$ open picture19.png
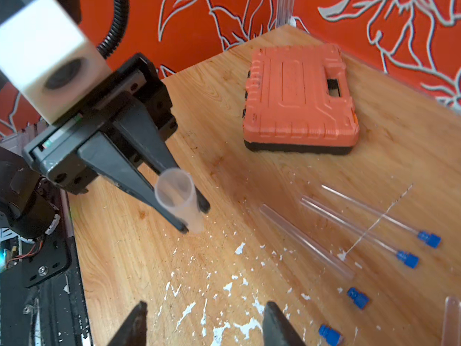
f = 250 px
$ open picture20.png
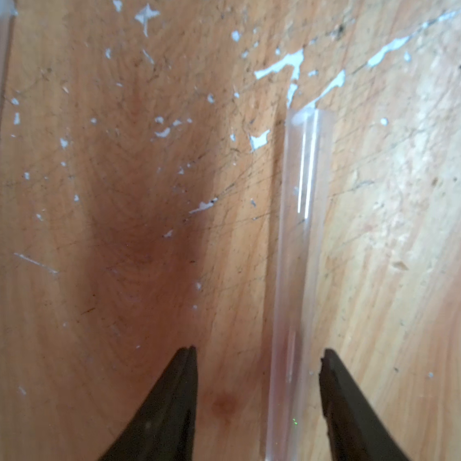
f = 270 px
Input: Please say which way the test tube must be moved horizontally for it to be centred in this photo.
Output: Left.
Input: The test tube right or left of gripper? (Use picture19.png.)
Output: Right.
